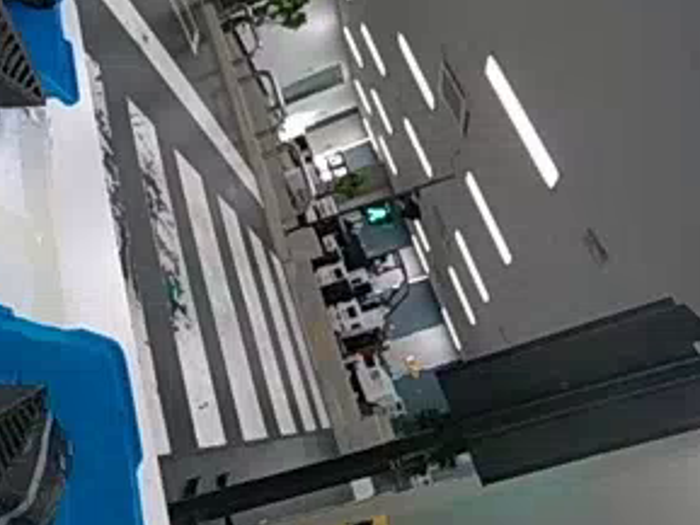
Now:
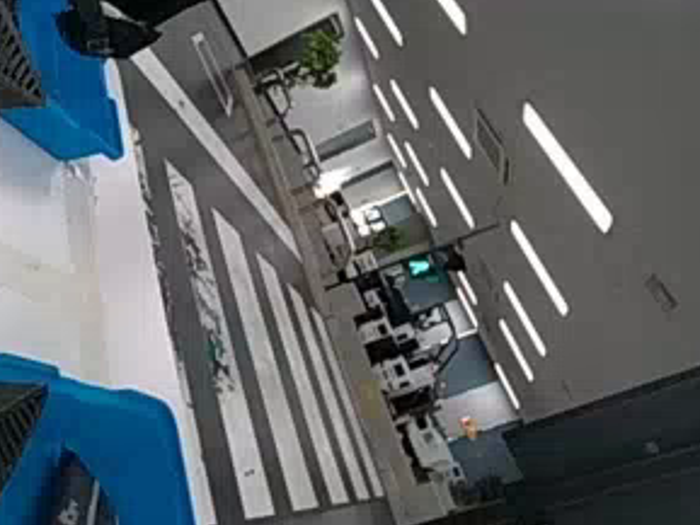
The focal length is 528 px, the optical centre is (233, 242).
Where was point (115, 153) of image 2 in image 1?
[71, 99]
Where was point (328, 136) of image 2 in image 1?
[295, 79]
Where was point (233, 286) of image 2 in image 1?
[193, 229]
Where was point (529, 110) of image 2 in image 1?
[492, 63]
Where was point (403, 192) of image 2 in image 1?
[366, 139]
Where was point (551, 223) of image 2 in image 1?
[503, 176]
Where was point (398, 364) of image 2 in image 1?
[351, 306]
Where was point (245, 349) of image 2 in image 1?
[203, 290]
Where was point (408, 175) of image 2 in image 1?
[372, 122]
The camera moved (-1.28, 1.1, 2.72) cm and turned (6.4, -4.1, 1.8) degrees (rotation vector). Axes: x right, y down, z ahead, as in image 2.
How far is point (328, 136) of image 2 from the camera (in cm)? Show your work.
Match in image 1: (295, 79)
Lens distortion: small
Corrected for the turn = (295, 79) rotated by (-6.4, 4.1, -1.8) degrees = (327, 138)
Shift in y = 138 - 136 = 2 px, too small to triangulate
Depth by eye ≈ 842.6 cm
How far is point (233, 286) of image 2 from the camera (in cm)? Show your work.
Match in image 1: (193, 229)
Lens distortion: small
Corrected for the turn = (193, 229) rotated by (-6.4, 4.1, -1.8) degrees = (231, 289)
Shift in y = 289 - 286 = 3 px, too small to triangulate
Depth by eye ≈ 385.4 cm
